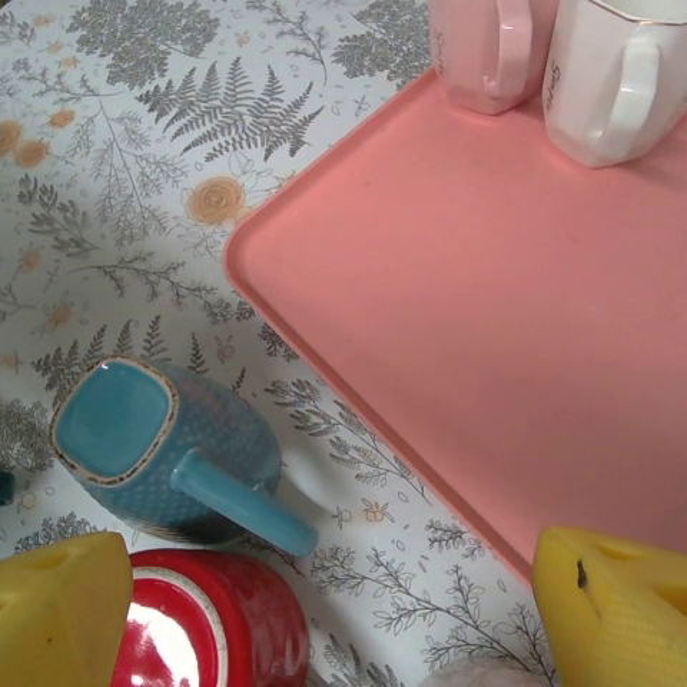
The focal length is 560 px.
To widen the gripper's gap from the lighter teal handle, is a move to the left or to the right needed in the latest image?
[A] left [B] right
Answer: B
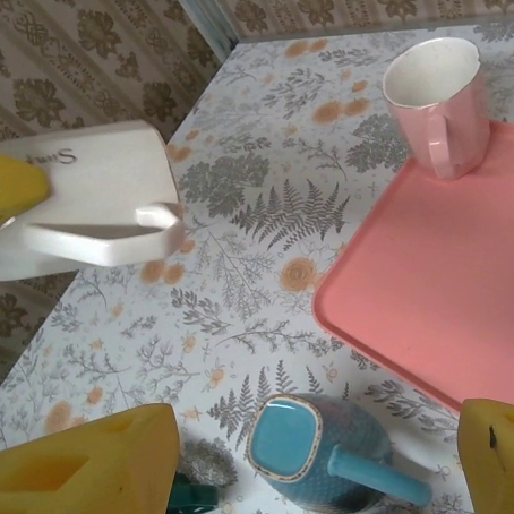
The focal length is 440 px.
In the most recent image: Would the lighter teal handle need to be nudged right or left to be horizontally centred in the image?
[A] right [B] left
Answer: B
